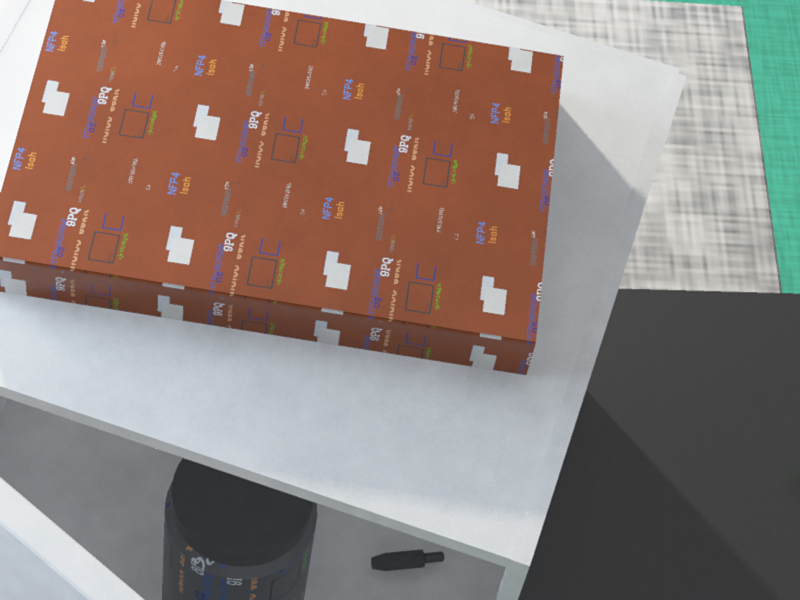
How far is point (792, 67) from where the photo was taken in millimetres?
2321

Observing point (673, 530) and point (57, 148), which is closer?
point (57, 148)

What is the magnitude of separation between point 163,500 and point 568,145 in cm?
31.7

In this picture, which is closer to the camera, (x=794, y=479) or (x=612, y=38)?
(x=794, y=479)

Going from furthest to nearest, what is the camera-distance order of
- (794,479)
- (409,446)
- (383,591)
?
(794,479)
(383,591)
(409,446)

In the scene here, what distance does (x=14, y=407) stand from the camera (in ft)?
3.69

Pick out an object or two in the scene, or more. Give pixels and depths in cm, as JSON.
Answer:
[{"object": "jar", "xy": [234, 538], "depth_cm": 93.1}]

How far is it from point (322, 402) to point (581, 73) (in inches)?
8.36

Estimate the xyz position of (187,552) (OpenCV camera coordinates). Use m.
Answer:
(-0.095, 0.113, 0.945)

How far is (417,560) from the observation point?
1.09m

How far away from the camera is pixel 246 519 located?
3.073 feet

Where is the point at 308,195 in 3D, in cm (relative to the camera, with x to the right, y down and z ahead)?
(-3.8, -4.3, 86.6)

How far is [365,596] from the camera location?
108.5cm

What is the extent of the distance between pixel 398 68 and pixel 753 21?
1.51 meters

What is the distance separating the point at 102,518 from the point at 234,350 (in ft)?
0.90

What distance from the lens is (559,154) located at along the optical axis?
923 mm

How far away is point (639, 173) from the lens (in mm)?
921

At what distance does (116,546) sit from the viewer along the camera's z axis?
108.5 centimetres
